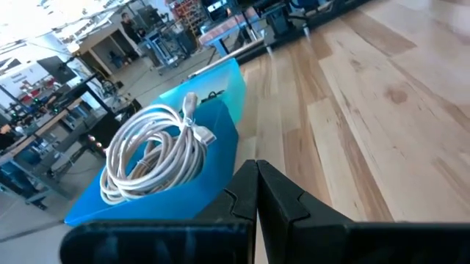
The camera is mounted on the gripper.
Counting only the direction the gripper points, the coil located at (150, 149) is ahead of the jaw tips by 28.9cm.
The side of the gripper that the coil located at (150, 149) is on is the left.
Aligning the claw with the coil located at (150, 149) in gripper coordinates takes 16.3cm to the left and 11.5cm down.
